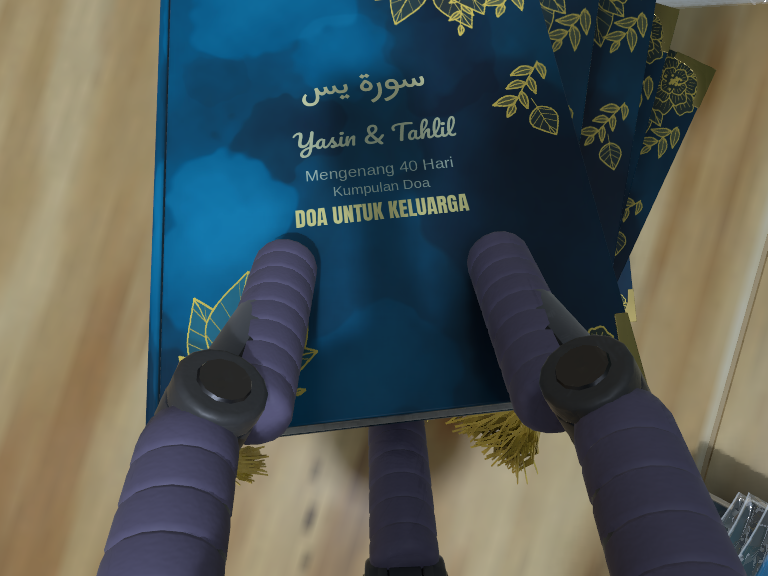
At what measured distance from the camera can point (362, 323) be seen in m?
0.132

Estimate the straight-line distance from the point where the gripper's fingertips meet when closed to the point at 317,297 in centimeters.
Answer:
2.1

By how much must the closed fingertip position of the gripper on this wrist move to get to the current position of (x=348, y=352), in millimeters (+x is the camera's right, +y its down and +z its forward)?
(-10, 3, 1)

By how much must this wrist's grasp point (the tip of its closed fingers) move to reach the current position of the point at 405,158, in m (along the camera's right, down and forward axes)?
(0.003, -0.044, 0.019)

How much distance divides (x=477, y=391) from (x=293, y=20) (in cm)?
11.4

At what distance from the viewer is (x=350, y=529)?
340 millimetres

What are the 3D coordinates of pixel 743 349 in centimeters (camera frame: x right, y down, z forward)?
(21.2, 3.6, 34.7)

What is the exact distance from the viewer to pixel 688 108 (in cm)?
23.2

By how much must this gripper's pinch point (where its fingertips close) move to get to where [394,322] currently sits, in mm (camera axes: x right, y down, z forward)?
(0, -4, 3)

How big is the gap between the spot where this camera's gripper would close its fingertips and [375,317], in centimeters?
0.7

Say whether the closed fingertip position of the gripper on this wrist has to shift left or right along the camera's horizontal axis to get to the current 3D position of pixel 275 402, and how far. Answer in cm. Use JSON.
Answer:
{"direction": "left", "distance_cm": 1.9}

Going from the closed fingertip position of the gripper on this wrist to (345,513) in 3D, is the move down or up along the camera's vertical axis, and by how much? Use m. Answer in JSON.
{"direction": "down", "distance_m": 0.119}

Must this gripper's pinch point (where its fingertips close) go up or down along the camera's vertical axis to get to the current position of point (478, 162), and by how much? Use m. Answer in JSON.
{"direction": "up", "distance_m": 0.043}

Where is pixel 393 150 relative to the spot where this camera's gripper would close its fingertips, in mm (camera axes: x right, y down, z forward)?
(0, -46, 20)

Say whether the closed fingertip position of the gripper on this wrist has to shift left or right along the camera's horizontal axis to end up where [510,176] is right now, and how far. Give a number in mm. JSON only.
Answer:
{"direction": "right", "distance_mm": 29}

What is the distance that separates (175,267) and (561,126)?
0.102 meters

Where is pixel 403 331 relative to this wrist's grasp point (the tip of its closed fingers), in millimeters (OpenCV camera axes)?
(2, -2, 2)

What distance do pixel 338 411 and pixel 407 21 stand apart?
0.110 metres

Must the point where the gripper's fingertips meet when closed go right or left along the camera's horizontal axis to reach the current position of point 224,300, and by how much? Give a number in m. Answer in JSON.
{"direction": "left", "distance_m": 0.039}

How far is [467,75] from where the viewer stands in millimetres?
158
